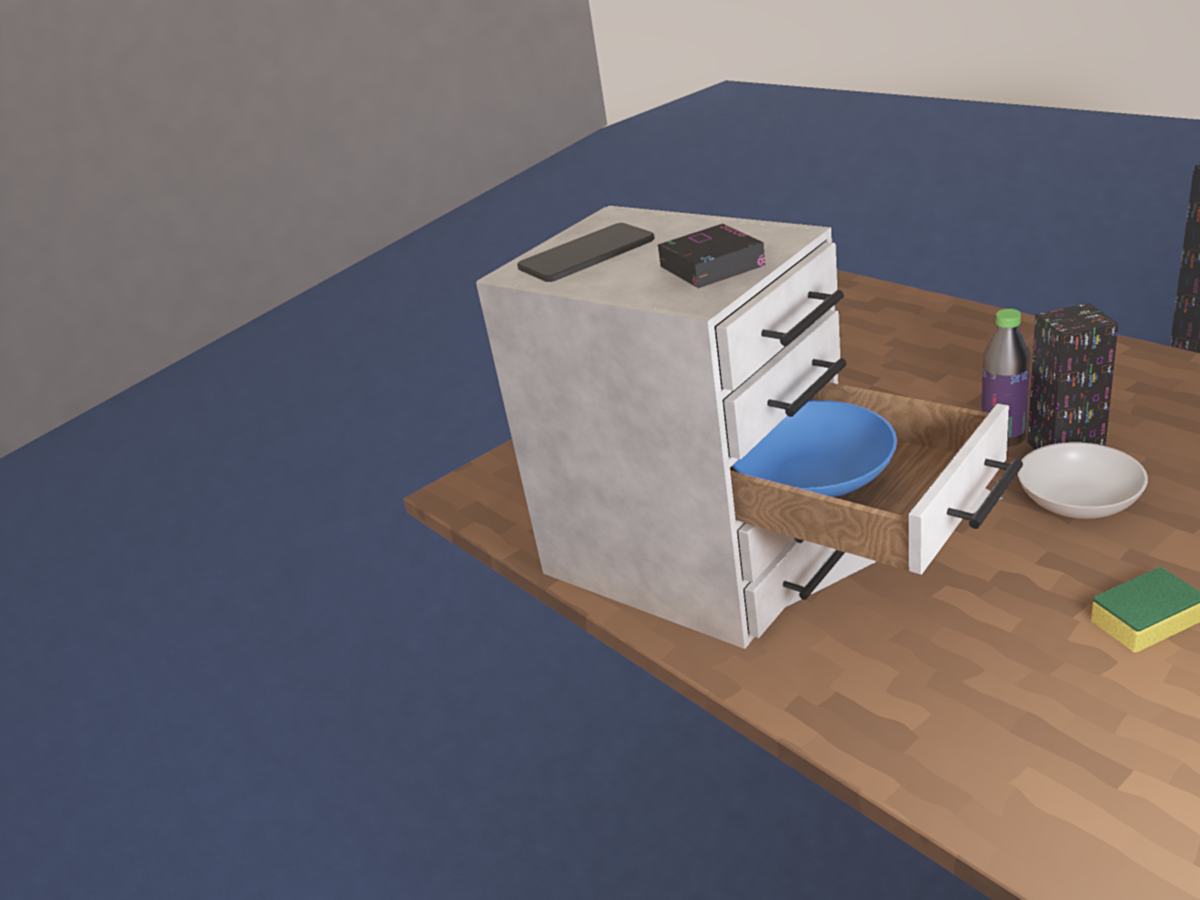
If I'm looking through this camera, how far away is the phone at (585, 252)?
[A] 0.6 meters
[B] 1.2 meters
B
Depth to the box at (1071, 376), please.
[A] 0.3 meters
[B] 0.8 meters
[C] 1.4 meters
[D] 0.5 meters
C
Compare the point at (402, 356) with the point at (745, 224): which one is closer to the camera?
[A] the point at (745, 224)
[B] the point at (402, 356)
A
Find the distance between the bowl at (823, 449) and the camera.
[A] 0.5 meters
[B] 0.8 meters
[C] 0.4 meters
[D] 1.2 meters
D
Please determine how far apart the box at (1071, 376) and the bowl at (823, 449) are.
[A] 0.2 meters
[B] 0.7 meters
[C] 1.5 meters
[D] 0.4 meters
D
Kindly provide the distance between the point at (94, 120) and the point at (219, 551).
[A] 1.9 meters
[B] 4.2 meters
A
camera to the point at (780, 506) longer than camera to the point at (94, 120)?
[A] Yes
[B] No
B
